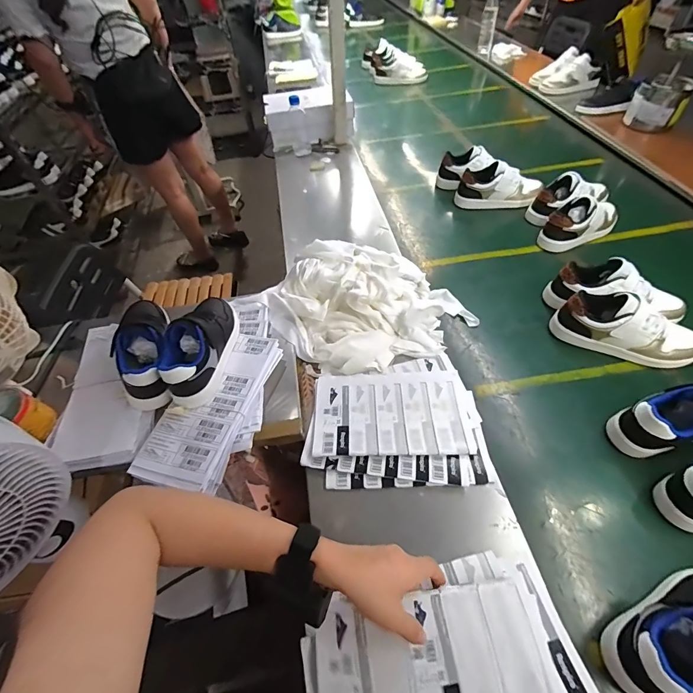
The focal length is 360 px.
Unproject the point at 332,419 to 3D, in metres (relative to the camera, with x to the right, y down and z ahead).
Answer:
(-0.023, 0.115, 0.557)

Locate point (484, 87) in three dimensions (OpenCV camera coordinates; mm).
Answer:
(700, -1314, 1799)

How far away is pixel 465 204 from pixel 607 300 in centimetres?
45.6

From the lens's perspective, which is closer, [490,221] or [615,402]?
[615,402]

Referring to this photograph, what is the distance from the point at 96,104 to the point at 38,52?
192mm

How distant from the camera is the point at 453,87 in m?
1.859

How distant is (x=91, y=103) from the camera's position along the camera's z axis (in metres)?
1.309

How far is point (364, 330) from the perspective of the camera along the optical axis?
2.091 feet

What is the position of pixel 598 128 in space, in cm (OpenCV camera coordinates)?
(84.9, -73.8, 119.9)

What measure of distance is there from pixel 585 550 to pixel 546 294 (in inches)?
18.50

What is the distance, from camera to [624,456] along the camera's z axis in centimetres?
53.6

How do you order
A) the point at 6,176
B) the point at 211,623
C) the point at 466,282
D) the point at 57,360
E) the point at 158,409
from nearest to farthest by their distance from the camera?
1. the point at 158,409
2. the point at 57,360
3. the point at 466,282
4. the point at 211,623
5. the point at 6,176

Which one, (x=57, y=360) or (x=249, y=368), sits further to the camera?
(x=57, y=360)

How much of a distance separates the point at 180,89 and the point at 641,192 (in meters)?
1.753

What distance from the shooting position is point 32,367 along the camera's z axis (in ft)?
2.075

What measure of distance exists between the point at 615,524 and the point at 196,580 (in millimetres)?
927

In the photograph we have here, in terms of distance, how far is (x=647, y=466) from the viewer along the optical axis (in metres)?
0.517

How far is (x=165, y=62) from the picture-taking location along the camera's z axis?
1.297m

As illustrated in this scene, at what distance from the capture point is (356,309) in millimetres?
624

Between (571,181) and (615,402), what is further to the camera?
(571,181)

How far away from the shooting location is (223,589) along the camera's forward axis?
91.1 cm

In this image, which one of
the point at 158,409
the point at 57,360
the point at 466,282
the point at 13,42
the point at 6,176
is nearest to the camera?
the point at 158,409

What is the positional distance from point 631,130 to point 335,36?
967 millimetres
